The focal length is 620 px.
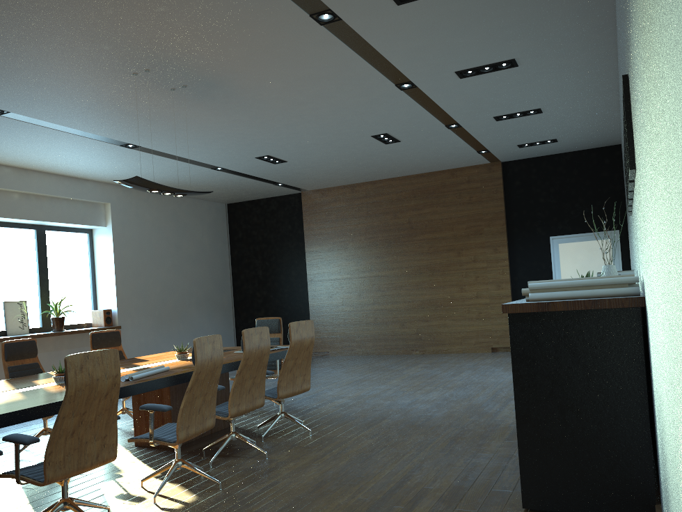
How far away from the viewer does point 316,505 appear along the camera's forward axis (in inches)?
155

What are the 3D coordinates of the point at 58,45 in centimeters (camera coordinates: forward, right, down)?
(549, -249, -185)

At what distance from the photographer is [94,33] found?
530 cm

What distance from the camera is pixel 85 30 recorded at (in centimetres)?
524

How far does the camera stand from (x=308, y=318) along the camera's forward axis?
13.9 m

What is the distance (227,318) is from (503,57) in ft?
32.0

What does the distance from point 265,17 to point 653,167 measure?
14.1ft

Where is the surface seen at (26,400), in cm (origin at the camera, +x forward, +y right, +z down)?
(408, -211, 97)

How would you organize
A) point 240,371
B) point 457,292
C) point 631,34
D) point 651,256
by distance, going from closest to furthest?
point 651,256 → point 631,34 → point 240,371 → point 457,292

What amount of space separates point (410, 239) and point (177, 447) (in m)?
8.92

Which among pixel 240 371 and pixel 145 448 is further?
pixel 145 448

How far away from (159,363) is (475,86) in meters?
4.80

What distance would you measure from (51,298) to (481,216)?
8125 mm

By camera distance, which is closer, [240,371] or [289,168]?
[240,371]

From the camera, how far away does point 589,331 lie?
3.47m

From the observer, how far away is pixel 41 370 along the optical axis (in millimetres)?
6433

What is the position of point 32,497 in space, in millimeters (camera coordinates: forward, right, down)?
(4526, -2313, 1809)

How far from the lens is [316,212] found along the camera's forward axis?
13.8 m

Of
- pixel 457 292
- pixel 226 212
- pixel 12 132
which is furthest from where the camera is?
pixel 226 212

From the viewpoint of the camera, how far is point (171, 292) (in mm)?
12835

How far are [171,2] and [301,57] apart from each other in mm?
1597

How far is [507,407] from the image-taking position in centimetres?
668

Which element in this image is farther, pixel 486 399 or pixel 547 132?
pixel 547 132
